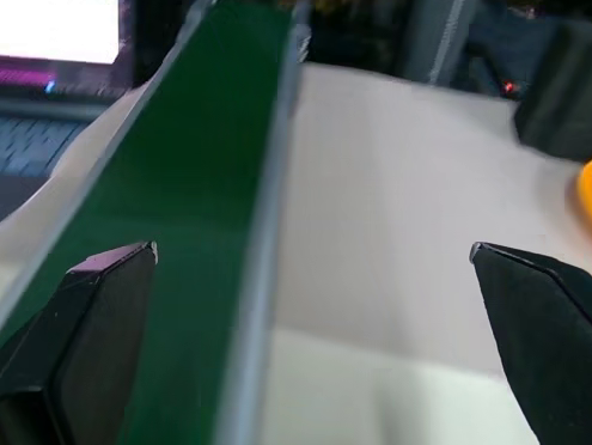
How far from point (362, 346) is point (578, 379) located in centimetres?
17.5

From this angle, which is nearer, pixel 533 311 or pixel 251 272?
pixel 533 311

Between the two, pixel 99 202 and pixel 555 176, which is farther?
pixel 555 176

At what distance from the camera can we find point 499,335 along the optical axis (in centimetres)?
9.6

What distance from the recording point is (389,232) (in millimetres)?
319

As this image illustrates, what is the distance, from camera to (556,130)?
1.380 ft

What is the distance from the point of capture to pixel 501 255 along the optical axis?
96mm

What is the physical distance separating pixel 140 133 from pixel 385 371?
0.176 meters

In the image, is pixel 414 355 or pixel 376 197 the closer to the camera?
pixel 414 355

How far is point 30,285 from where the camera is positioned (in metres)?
0.162

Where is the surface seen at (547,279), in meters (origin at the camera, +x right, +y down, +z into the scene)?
(0.042, 0.010, 0.080)

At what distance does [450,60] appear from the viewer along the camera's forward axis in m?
0.667

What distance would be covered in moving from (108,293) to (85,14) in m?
0.513

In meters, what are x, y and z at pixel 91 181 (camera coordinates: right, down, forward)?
(-0.095, -0.019, 0.214)

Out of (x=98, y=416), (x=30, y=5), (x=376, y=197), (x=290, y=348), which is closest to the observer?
(x=98, y=416)

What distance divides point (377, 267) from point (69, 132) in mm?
398

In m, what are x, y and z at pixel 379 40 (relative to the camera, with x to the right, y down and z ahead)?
(0.135, -0.297, 0.778)

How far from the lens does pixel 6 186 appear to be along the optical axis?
0.438 meters

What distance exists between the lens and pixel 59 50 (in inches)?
19.82

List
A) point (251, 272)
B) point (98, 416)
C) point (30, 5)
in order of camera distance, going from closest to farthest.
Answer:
point (98, 416) < point (251, 272) < point (30, 5)

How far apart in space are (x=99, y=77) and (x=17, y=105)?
0.337ft

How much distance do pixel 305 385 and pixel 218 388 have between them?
0.087m

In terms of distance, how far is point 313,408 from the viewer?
209 millimetres
